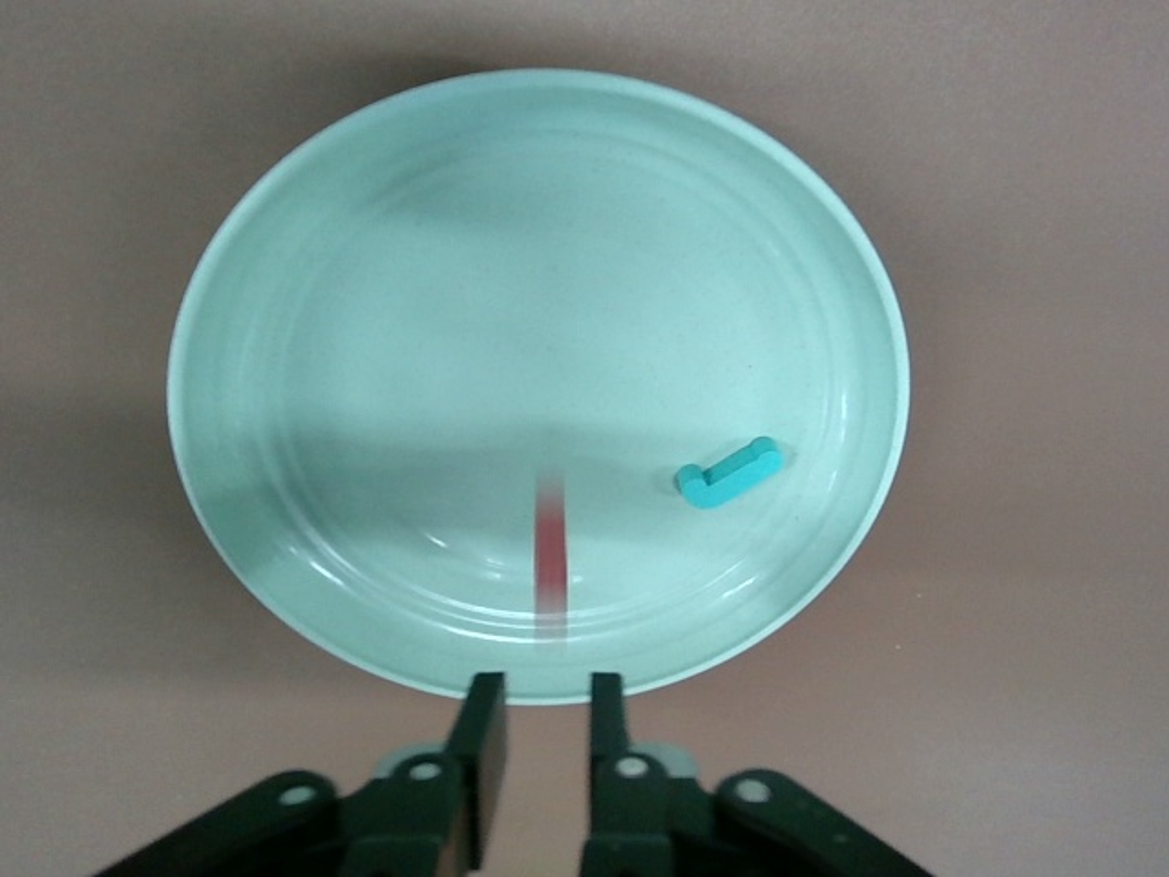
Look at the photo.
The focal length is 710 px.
Prompt: Identify the teal hook letter and give its position relative to the camera as x, y, z in m, using the axes x right, y down, z forward.
Response: (0.044, 0.009, 0.220)

